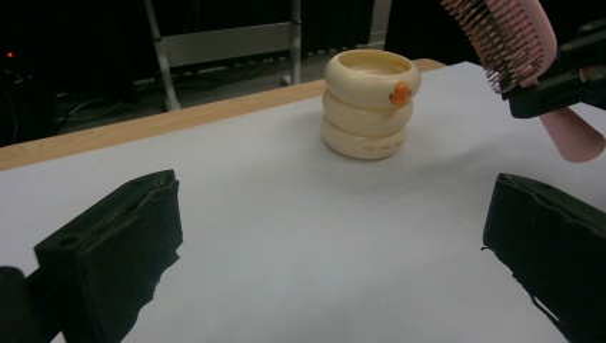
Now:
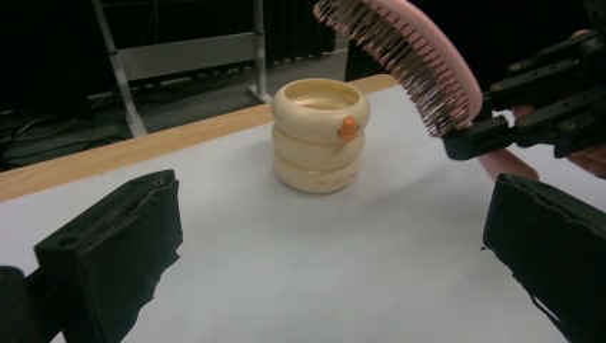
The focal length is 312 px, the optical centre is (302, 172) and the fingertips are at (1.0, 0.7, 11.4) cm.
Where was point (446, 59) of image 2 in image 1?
[526, 6]
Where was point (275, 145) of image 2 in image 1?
[324, 111]
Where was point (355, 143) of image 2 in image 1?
[404, 111]
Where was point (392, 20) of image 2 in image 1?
out of view
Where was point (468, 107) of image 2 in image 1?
[540, 58]
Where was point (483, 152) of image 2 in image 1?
[551, 108]
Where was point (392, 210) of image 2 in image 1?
[439, 178]
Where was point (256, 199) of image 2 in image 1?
[305, 162]
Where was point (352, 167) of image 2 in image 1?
[399, 136]
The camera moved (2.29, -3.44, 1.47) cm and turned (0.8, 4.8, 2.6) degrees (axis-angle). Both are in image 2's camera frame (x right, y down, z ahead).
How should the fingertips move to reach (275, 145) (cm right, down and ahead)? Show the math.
In image 1: (324, 111)
Lens distortion: small
Without the rotation = (324, 111) rotated by (-0.8, -4.8, -2.6) degrees = (295, 115)
Shift in y = 115 - 145 = -30 px
Pixels from centre = 115 - 172 = -57 px
Depth = (focal length × move down - pixels from centre × move ahead) / shift = (312 × (-3.44) - (-57) × 1.47) / (-30) = (-1073.28 - (-83.79)) / (-30) = -989.49 / (-30) = 33.0 cm
Right of the camera = (x - centre x) × depth / focal length = (275 - 302) × 33.0 / 312 = -2.9 cm
Down from the camera = (y - centre y) × depth / focal length = (145 - 172) × 33.0 / 312 = -2.9 cm
Offset = (right, down, depth) - fingertips = (-2.9, -2.9, 33.0) - (1.0, 0.7, 11.4) = (-3.9, -3.6, 21.6) cm
Between the fingers? no
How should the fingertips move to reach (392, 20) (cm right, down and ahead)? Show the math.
In image 1: out of view, so can't triangulate
Depth by eye ≈ 14.8 cm
Right of the camera = (x - centre x) × depth / focal length = (392 - 302) × 14.8 / 312 = 4.3 cm
Down from the camera = (y - centre y) × depth / focal length = (20 - 172) × 14.8 / 312 = -7.2 cm
Offset = (right, down, depth) - fingertips = (4.3, -7.2, 14.8) - (1.0, 0.7, 11.4) = (3.3, -7.9, 3.4) cm
Between the fingers? no
